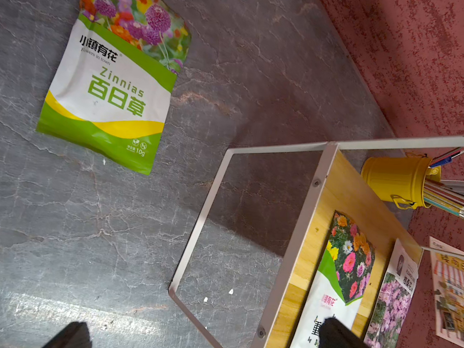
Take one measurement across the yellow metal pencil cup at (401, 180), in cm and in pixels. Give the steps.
True size ≈ 10.2 cm
Opposite edges: (401, 157), (401, 208)
Apparent size = 208 − 157 = 51 px
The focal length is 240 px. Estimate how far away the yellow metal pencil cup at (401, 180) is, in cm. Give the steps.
Depth = focal length × true size / apparent size = 240 × 10.2 / 51 = 48.0 cm
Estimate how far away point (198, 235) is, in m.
0.34
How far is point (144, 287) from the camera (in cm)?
30.7
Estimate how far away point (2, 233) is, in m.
0.23
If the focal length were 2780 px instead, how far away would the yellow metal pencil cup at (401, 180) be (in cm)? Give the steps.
Depth = focal length × true size / apparent size = 2780 × 10.2 / 51 = 556.0 cm
